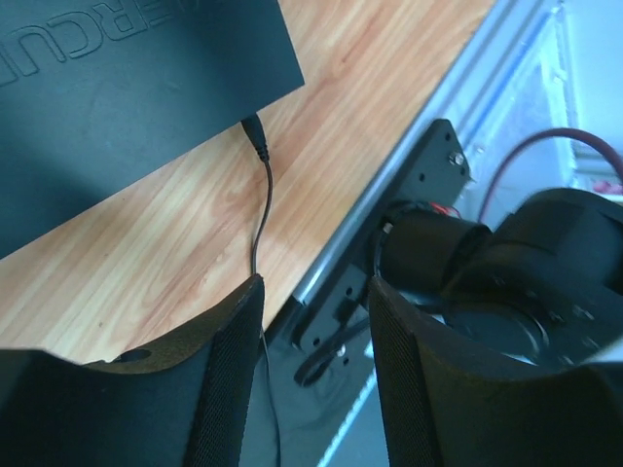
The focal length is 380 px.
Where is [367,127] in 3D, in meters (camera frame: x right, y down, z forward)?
(0.032, -0.070, 0.247)

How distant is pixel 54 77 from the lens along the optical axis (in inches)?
4.65

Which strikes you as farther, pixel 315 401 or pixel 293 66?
pixel 315 401

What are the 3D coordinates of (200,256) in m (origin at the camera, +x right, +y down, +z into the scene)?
(-0.060, 0.010, 0.194)

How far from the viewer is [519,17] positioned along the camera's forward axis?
0.330 m

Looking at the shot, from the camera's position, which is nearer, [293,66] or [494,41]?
[293,66]

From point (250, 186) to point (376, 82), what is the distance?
0.110 metres

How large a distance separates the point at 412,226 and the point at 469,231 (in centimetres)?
3.6

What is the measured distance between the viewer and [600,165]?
47.8cm

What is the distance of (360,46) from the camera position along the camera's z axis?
226 millimetres

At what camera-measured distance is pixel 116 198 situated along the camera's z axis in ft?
0.531

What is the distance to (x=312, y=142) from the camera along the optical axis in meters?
0.222

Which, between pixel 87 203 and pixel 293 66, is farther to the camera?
pixel 293 66

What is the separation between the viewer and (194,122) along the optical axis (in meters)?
0.150

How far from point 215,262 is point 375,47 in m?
0.162

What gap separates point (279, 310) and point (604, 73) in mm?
436

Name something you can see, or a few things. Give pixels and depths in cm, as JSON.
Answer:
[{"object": "switch", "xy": [117, 88], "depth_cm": 13.0}, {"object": "small black plug", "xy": [255, 134], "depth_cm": 17.8}]

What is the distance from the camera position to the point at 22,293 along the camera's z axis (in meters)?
0.148
